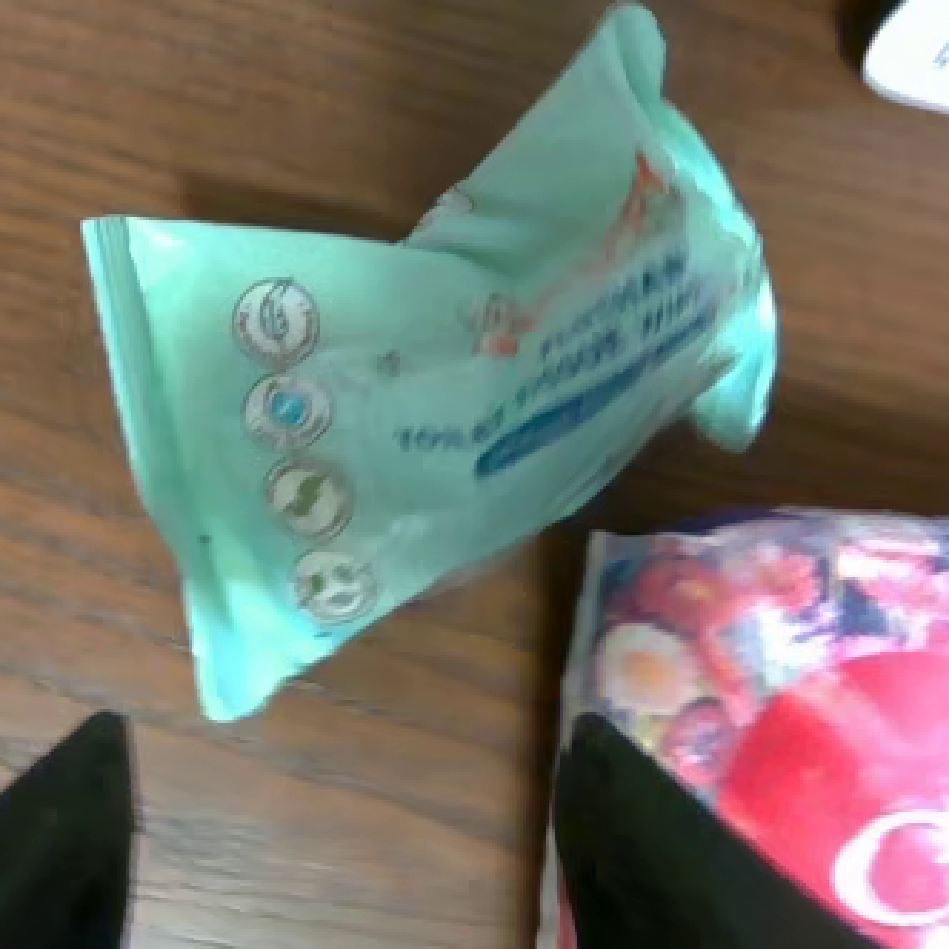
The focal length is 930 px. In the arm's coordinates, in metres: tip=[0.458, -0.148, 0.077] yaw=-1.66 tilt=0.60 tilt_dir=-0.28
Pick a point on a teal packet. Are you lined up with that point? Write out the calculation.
Teal packet: at (393, 401)
Going straight down, the gripper lands at: (283, 686)
Gap right in the picture ≈ 0.015 m
Gap up in the picture ≈ 0.046 m
Picture right, in the arm's axes = (cos(yaw), sin(yaw)) = (cos(-1.66), sin(-1.66)) = (-0.089, -0.996)
Picture up, in the arm's axes = (-sin(yaw), cos(yaw)) = (0.996, -0.089)
Move = gap right · picture right + gap up · picture up = 0.015 · (-0.089, -0.996) + 0.046 · (0.996, -0.089) = (0.044, -0.019) m
Goal = tip + move = (0.458, -0.148) + (0.044, -0.019) = (0.502, -0.167) m
Length of the move = √(0.044² + (-0.019)²) = 0.048 m
Lined up (within 0.02 m)? 0.048 ≥ 0.02, so no
